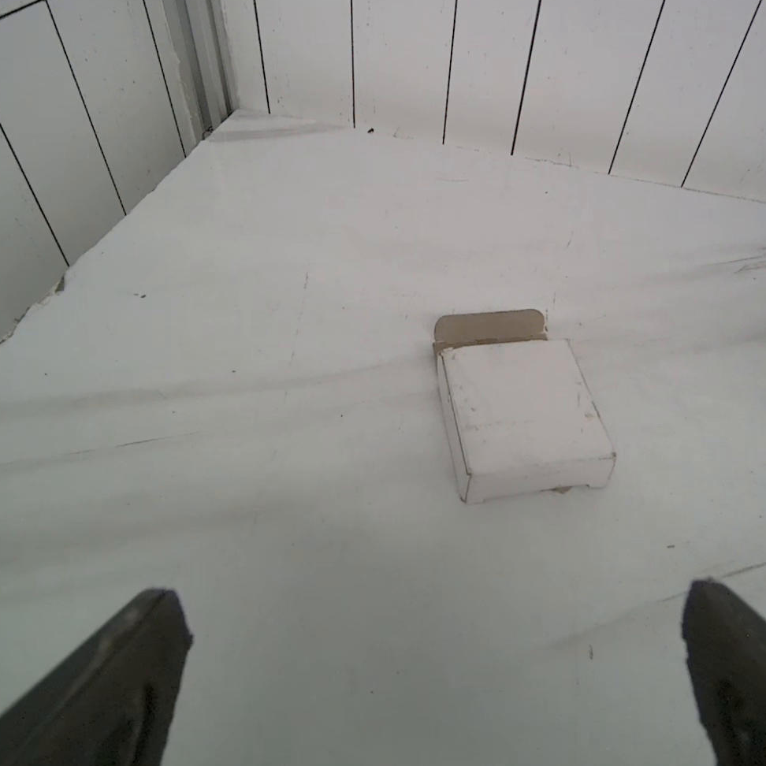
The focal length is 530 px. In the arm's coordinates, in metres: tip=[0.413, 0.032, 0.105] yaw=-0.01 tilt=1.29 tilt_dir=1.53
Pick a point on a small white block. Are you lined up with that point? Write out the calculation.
Small white block: at (526, 429)
Spot straight below the gripper: (387, 728)
Error right in the image: about 0.051 m
Error up in the image: about 0.087 m
Image right, in the arm's axes = (cos(yaw), sin(yaw)) = (cos(-0.01), sin(-0.01)) = (1.000, -0.010)
Image up, in the arm's axes = (-sin(yaw), cos(yaw)) = (0.010, 1.000)
Move = error right * image right + error up * image up = 0.051 * (1.000, -0.010) + 0.087 * (0.010, 1.000) = (0.052, 0.086) m
New position = tip + move = (0.413, 0.032) + (0.052, 0.086) = (0.465, 0.118) m
Length of the move = sqrt(0.052^2 + 0.086^2) = 0.100 m
Lined up (within 0.02 m)? 0.100 >= 0.02, so no
